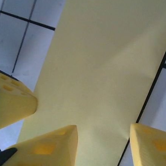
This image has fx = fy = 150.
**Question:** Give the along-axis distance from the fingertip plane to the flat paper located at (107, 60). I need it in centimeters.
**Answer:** 6.6 cm.

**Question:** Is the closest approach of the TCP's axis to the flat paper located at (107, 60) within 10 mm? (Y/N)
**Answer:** N.

